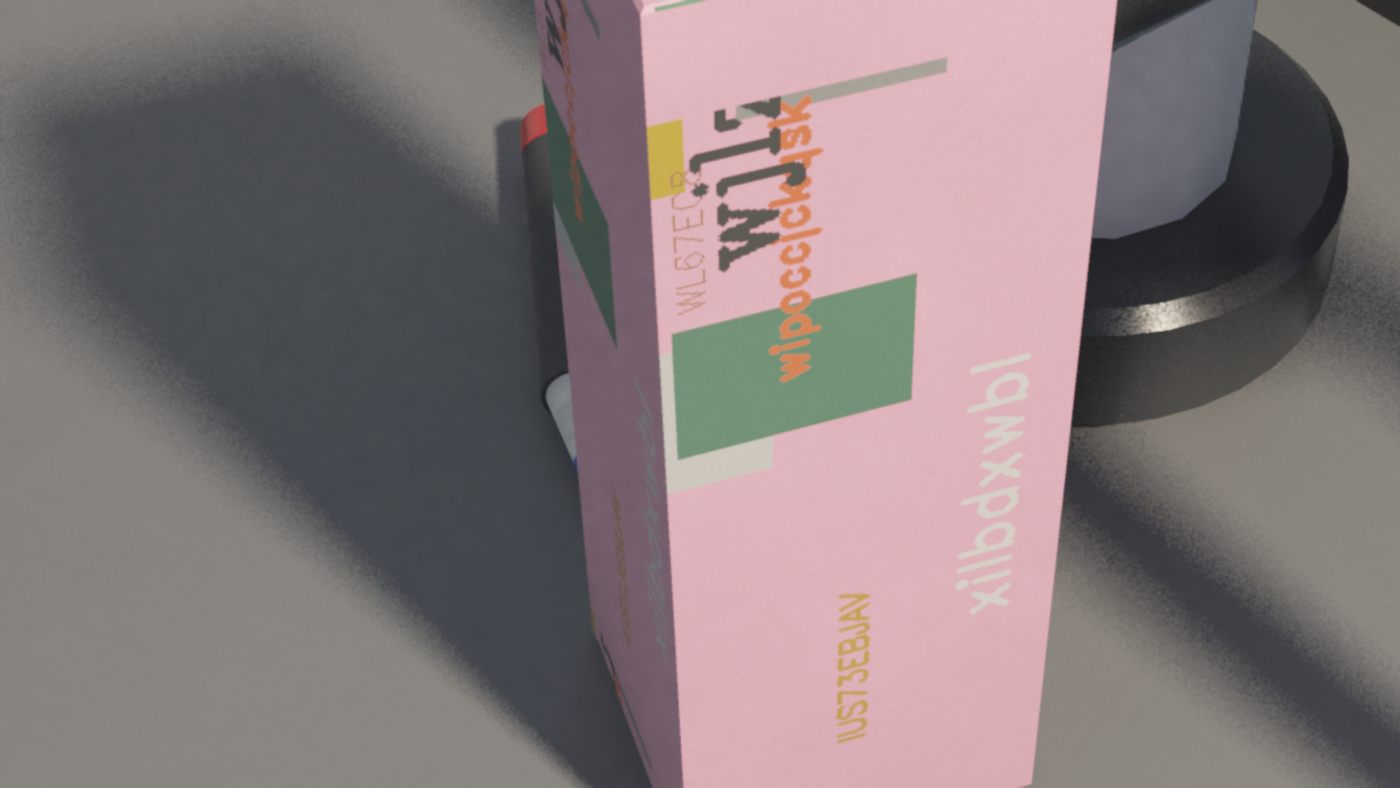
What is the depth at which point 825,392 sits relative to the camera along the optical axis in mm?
404

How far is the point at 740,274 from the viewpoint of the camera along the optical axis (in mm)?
380

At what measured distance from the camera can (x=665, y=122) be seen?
355mm

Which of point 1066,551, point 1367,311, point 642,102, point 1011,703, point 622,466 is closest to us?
point 642,102

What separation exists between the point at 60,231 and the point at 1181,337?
26.3 cm

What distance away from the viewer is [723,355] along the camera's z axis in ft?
1.282

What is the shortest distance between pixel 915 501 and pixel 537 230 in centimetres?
18.7

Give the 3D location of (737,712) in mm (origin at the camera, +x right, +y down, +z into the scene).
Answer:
(7, 55, 455)

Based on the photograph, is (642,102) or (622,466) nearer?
(642,102)

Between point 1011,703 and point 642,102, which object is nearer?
point 642,102

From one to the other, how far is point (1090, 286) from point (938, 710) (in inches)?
4.49

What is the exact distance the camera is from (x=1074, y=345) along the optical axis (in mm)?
415

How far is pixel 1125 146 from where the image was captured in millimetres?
537

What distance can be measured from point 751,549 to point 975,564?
4.5cm

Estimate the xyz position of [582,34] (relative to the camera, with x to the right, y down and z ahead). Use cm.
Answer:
(-1.7, -5.3, 38.3)

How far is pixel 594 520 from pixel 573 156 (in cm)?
9.7

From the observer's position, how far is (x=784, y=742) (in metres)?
0.466

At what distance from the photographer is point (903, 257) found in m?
0.388

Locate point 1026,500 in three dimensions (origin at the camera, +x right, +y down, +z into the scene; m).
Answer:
(0.055, 0.018, 0.439)

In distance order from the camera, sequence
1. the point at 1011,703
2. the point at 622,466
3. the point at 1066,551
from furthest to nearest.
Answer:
the point at 1066,551 → the point at 1011,703 → the point at 622,466

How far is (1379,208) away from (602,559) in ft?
0.740

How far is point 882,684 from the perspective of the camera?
1.518 feet

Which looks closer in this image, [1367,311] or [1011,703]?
[1011,703]
